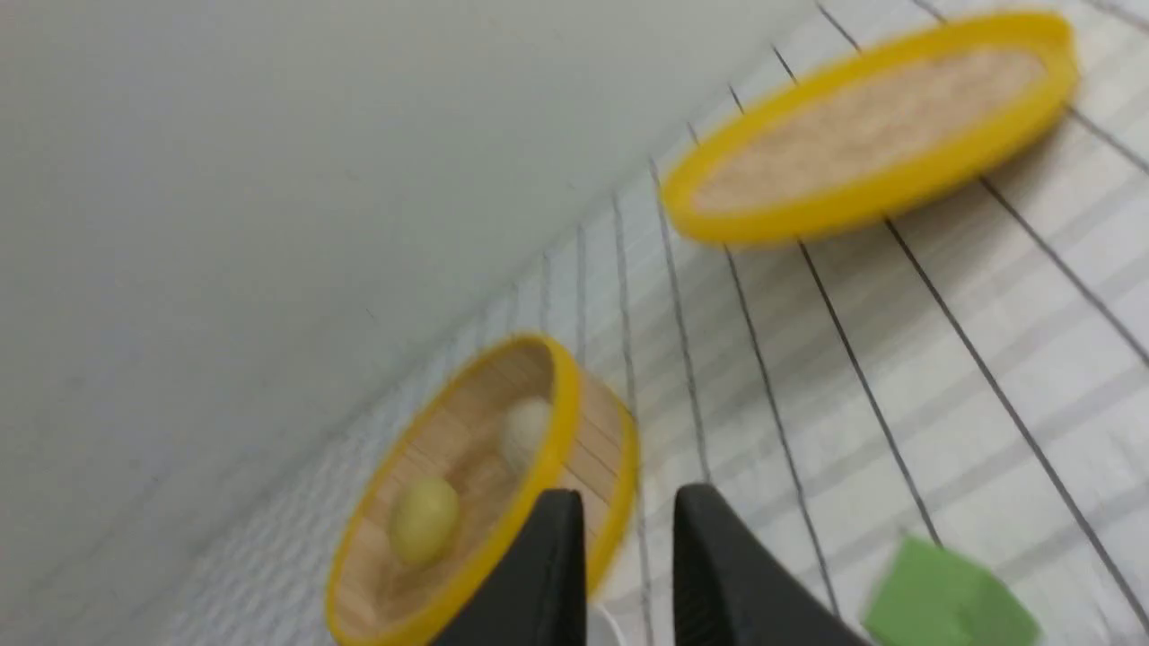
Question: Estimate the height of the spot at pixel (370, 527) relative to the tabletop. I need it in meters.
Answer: 0.050 m

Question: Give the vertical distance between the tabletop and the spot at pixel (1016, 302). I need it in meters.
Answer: 0.000 m

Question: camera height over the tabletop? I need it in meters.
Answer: 0.264 m

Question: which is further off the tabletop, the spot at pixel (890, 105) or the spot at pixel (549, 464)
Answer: the spot at pixel (549, 464)

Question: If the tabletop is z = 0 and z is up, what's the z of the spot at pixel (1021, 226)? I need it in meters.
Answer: 0.000 m

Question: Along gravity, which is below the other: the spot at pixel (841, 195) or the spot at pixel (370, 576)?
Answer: the spot at pixel (370, 576)

